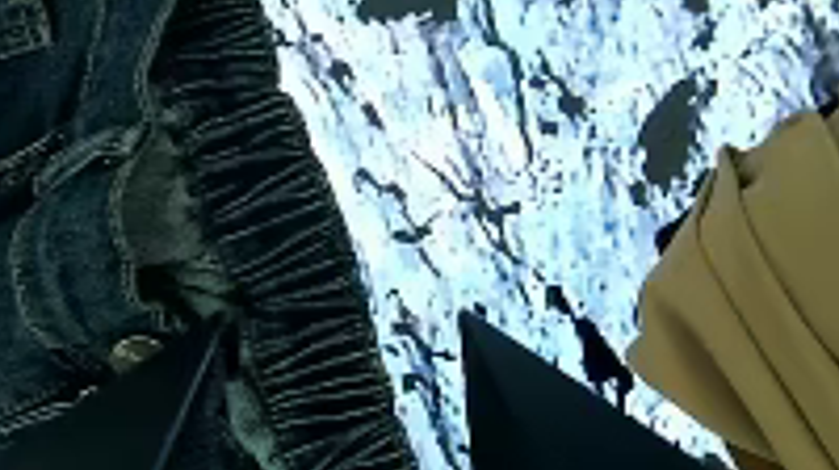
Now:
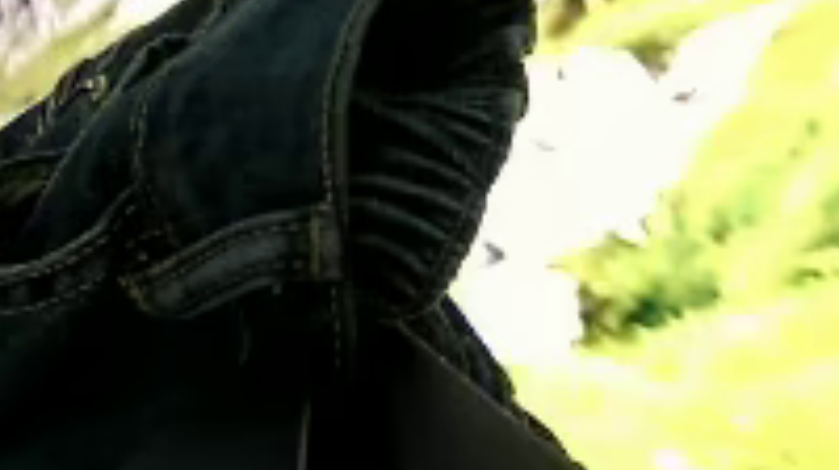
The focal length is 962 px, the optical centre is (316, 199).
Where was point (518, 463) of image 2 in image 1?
on the gripper
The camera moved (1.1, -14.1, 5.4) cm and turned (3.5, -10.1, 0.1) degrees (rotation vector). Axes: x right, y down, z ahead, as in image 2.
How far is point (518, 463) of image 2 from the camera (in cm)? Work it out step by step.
Match in image 1: it moves with the camera, so can't triangulate
Depth: about 12.9 cm
